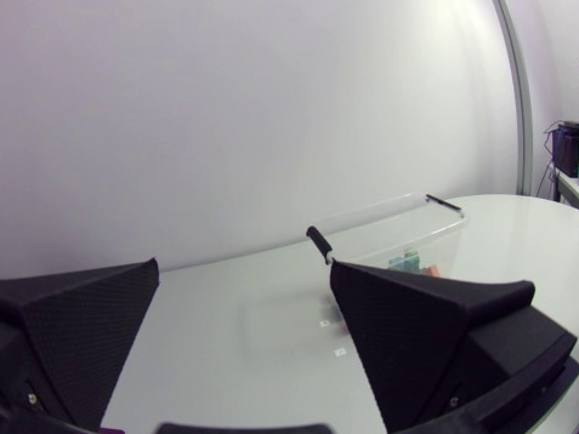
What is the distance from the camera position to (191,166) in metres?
0.72

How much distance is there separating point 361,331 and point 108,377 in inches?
3.18

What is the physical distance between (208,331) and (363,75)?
0.82 meters

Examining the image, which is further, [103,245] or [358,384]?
[103,245]

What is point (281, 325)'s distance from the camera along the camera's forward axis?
0.53 metres

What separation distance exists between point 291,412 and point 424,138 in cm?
91.7

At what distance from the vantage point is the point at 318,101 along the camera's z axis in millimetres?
753

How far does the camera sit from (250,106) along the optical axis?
0.71 m

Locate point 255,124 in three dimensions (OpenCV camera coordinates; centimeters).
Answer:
(-9.0, -25.8, 73.1)

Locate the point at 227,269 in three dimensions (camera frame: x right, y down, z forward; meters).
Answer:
(-0.173, 0.153, 0.763)

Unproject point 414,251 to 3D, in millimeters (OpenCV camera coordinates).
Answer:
(202, 57, 410)

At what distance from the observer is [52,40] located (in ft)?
1.52

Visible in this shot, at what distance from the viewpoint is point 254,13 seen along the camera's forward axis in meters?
0.62

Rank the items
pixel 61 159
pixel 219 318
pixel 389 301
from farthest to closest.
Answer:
pixel 61 159, pixel 219 318, pixel 389 301

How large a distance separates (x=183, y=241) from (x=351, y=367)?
601 mm

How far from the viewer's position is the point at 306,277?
67.6 cm

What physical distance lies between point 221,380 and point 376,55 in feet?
3.12

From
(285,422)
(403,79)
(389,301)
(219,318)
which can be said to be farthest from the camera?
(403,79)

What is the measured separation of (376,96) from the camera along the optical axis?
79.0cm

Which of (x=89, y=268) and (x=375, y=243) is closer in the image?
(x=375, y=243)

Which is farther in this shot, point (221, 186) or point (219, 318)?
point (221, 186)

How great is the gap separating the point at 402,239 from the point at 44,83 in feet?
3.58

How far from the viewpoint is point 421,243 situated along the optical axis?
1.317 ft
